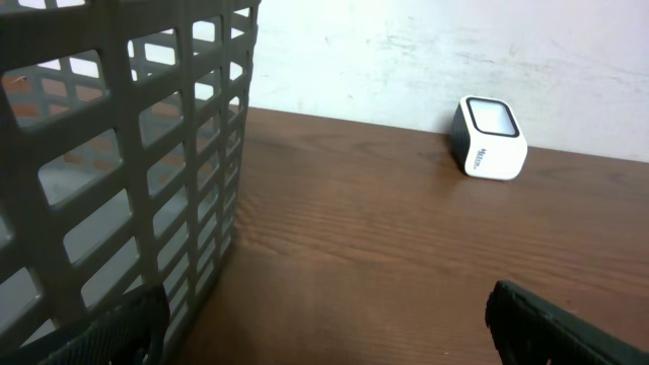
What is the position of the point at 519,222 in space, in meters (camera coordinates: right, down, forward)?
(0.246, 0.050, 0.418)

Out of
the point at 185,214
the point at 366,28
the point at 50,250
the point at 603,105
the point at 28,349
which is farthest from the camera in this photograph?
the point at 603,105

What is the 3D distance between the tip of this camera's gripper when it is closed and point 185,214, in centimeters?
11.2

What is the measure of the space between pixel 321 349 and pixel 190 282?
11.2 centimetres

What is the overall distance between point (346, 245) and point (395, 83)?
34.8 cm

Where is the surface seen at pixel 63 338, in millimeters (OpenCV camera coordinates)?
(-52, 31, 65)

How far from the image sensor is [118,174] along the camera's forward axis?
0.113m

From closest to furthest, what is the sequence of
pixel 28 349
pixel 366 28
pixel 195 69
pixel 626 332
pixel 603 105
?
pixel 28 349
pixel 195 69
pixel 626 332
pixel 366 28
pixel 603 105

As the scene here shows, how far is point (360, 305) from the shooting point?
0.943 feet

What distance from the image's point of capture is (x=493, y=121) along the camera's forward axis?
1.636 ft

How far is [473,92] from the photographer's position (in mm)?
580

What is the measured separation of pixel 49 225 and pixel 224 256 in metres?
0.217

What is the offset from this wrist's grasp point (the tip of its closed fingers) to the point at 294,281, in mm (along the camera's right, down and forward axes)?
(-29, 56, 205)

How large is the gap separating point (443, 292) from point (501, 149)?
26.0 centimetres

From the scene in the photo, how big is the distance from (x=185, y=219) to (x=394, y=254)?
0.228 m

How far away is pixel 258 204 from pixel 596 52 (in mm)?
599

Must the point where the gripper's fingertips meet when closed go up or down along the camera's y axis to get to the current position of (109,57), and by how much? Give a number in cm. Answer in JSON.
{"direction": "up", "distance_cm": 7.1}

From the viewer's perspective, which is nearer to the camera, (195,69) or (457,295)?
(195,69)

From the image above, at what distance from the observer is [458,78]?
22.34 inches

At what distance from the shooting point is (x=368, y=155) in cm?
51.1

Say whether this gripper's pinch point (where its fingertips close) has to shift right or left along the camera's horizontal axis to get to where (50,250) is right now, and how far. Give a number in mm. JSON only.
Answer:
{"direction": "left", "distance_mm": 79}

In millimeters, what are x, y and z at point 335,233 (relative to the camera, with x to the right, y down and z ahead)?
(9, 55, 358)

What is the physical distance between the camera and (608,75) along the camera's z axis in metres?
0.558

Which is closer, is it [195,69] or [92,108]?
[92,108]

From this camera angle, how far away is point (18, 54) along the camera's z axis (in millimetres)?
72

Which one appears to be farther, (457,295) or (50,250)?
(457,295)

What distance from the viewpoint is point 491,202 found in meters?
0.447
